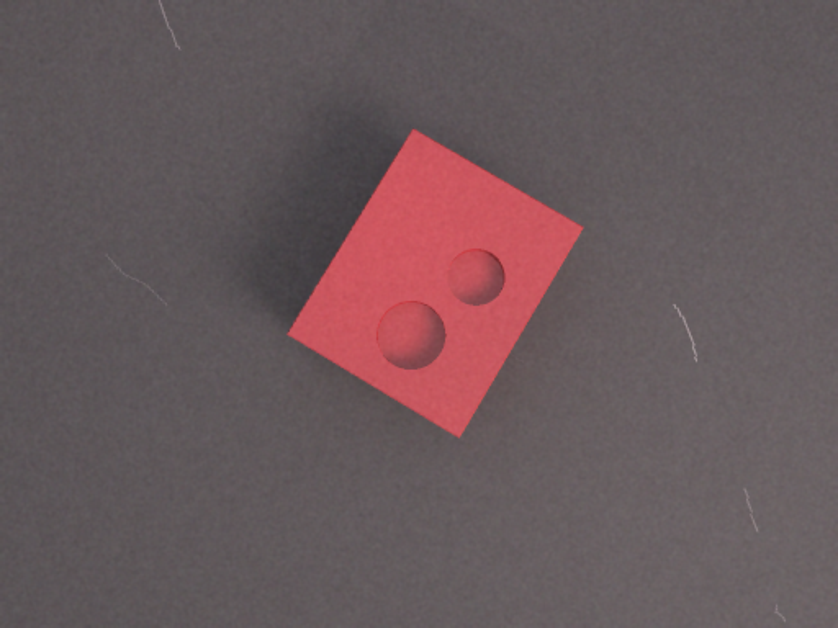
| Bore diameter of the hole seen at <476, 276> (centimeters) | 2.2 centimetres |
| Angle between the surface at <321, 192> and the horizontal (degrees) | 0° |
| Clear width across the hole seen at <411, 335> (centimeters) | 2.6 centimetres |
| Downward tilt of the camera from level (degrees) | 85° |
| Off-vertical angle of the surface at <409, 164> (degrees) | 90° |
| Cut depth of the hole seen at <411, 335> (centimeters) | 0.6 centimetres |
